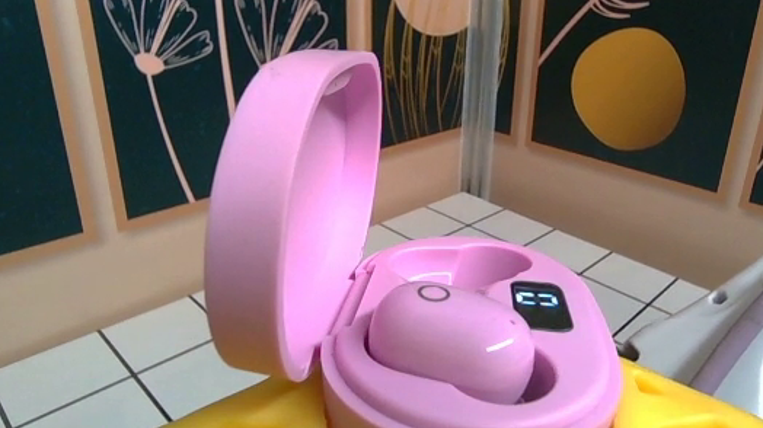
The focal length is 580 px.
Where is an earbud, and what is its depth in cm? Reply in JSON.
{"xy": [452, 344], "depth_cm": 6.9}
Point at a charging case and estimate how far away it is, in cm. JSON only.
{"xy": [469, 415], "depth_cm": 6.3}
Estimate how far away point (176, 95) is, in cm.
62.5
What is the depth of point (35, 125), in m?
0.535
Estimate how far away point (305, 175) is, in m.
0.090
